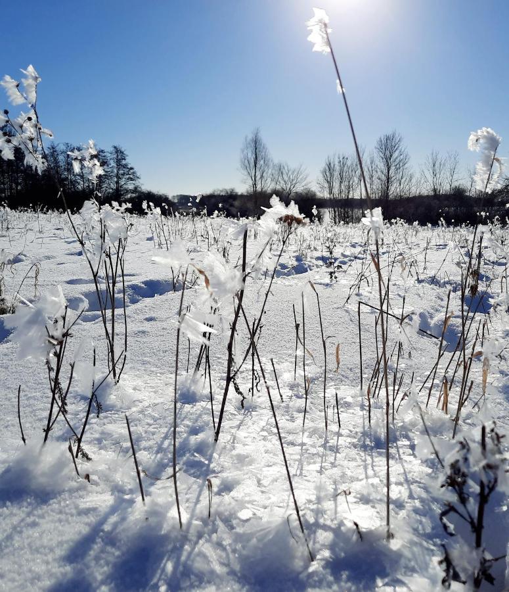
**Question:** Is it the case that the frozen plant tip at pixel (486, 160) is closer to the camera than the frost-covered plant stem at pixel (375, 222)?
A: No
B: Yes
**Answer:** A

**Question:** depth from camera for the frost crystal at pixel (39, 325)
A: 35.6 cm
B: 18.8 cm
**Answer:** A

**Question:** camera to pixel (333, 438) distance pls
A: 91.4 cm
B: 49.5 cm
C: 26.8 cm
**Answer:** B

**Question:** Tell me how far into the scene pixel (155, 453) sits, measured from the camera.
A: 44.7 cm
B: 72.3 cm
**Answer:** A

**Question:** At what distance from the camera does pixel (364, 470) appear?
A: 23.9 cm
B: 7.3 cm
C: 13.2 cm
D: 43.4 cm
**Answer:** D

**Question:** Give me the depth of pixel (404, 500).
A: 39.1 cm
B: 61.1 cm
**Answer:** A

